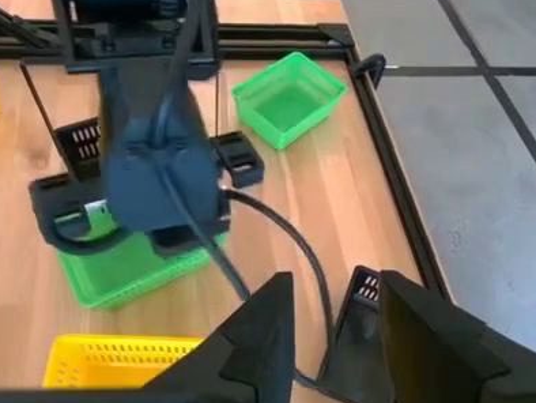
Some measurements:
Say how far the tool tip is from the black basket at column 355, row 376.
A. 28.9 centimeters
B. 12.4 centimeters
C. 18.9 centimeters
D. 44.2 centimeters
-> D. 44.2 centimeters
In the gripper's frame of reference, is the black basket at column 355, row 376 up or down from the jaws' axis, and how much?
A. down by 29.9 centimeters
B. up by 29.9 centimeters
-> A. down by 29.9 centimeters
